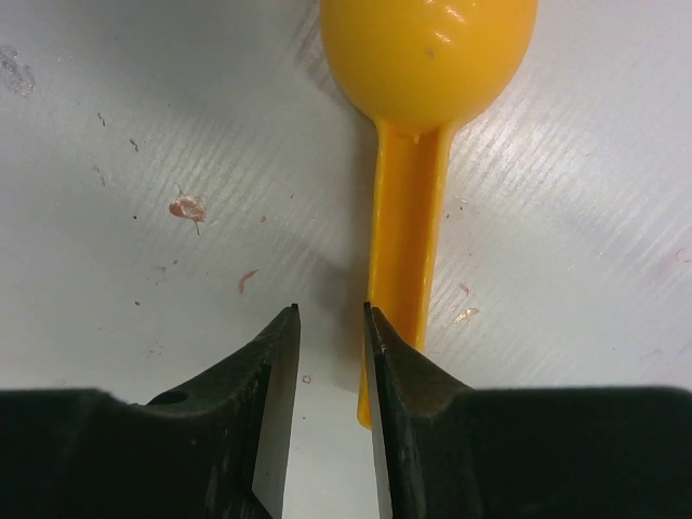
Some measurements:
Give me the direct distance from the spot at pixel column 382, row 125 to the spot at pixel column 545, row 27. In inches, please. 2.5 inches
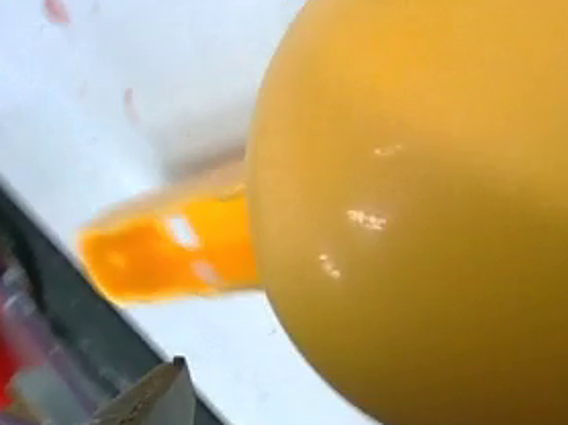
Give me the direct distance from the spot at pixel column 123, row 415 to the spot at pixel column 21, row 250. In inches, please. 14.0 inches
